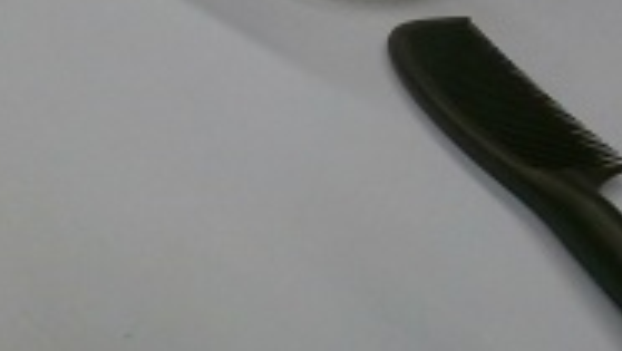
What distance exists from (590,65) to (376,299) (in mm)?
161

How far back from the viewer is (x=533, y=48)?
0.316 metres

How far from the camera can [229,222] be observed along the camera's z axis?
8.91 inches

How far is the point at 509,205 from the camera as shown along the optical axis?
0.812ft

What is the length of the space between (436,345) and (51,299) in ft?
0.349

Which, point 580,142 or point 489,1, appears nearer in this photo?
point 580,142

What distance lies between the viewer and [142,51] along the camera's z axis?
28.2cm

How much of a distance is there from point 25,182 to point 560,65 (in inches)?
8.54

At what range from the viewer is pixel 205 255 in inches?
8.51

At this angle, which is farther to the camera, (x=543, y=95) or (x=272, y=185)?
(x=543, y=95)

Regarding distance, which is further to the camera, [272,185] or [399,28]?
[399,28]

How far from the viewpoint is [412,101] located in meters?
0.281

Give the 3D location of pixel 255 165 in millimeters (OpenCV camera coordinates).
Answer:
(-19, -4, 246)

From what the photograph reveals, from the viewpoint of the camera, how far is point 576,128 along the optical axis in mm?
267

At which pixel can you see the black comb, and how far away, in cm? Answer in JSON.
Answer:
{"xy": [556, 175], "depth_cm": 24.3}

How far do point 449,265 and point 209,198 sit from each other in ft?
0.253

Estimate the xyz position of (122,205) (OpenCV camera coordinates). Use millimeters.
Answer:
(-59, 9, 226)

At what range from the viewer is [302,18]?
31.2 cm
